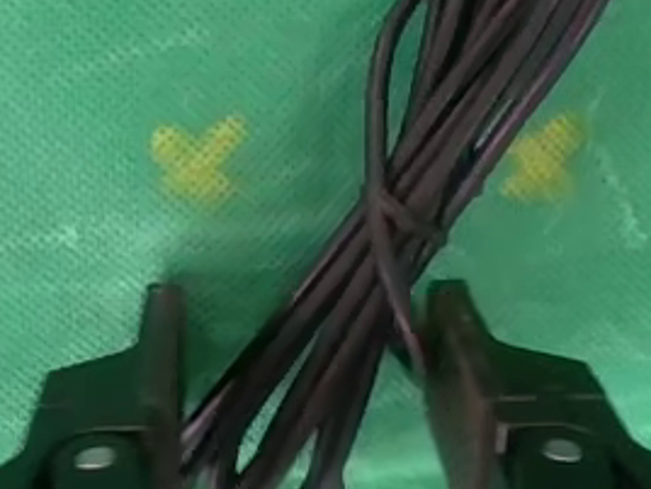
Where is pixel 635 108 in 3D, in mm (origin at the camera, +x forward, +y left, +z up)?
(176, -49, 22)

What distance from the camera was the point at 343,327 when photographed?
0.550 ft

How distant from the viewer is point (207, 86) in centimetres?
16.0

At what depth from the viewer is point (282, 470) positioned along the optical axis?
17.4cm

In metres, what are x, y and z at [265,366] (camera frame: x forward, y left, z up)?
(0.167, 0.010, -0.019)

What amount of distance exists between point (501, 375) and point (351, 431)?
42mm

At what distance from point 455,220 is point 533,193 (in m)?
0.016

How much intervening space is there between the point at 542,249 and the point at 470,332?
3.1 centimetres

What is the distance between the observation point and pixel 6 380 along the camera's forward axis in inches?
6.47

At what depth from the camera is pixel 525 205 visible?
0.580 ft

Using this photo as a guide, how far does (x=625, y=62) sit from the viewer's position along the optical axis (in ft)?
0.570

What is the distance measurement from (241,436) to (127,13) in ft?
0.227

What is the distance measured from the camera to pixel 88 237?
0.530 feet

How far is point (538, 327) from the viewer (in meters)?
0.183

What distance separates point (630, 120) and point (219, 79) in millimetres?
67

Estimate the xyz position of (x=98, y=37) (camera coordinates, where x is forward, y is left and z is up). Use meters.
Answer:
(0.155, 0.033, 0.030)

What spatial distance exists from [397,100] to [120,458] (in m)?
0.073

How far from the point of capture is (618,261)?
0.600 ft
